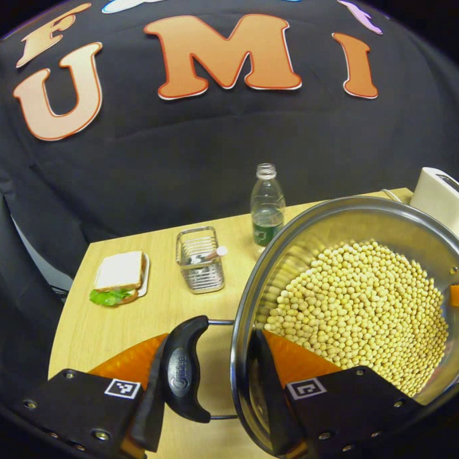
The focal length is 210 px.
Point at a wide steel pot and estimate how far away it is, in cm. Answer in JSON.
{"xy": [359, 219], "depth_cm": 18.3}
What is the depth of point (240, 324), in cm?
11.3
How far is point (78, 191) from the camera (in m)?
0.592
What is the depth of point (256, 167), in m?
0.558
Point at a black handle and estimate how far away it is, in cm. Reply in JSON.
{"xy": [180, 363], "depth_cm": 9.5}
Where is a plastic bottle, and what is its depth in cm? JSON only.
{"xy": [266, 196], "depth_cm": 33.0}
